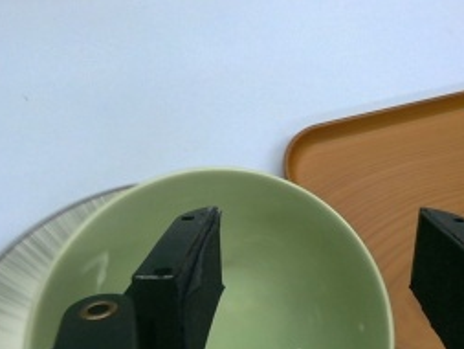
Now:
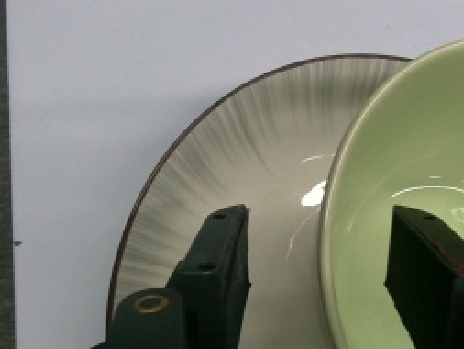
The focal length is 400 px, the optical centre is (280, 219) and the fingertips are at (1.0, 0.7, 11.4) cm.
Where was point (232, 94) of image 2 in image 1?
[28, 234]
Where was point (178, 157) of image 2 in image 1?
out of view
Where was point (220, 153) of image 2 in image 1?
[28, 277]
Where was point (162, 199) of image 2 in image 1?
out of view
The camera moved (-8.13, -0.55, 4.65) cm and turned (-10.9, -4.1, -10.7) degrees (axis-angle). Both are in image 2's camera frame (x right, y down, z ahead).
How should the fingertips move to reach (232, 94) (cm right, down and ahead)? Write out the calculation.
In image 1: (28, 234)
Lens distortion: small
Without the rotation = (28, 234) rotated by (10.9, 4.1, 10.7) degrees = (70, 115)
Parallax in x = 70 − 232 = -162 px
Pixels from centre = 70 − 280 = -210 px
Depth = (focal length × move right − pixels from centre × move ahead) / parallax = (400 × (-8.13) − (-210) × 4.65) / (-162) = (-3252 − (-976.5)) / (-162) = -2275.5 / (-162) = 14.0 cm
Right of the camera = (x − centre x) × depth / focal length = (232 − 280) × 14.0 / 400 = -1.7 cm
Down from the camera = (y − centre y) × depth / focal length = (94 − 219) × 14.0 / 400 = -4.4 cm
Offset = (right, down, depth) − fingertips = (-1.7, -4.4, 14.0) − (1.0, 0.7, 11.4) = (-2.7, -5.1, 2.6) cm
Between the fingers? no
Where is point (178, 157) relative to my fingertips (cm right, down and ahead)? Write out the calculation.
In image 1: out of view, so can't triangulate
Estimated depth ≈ 13.1 cm
Right of the camera = (x − centre x) × depth / focal length = (178 − 280) × 13.1 / 400 = -3.3 cm
Down from the camera = (y − centre y) × depth / focal length = (157 − 219) × 13.1 / 400 = -2.0 cm
Offset = (right, down, depth) − fingertips = (-3.3, -2.0, 13.1) − (1.0, 0.7, 11.4) = (-4.3, -2.7, 1.7) cm
Between the fingers? no
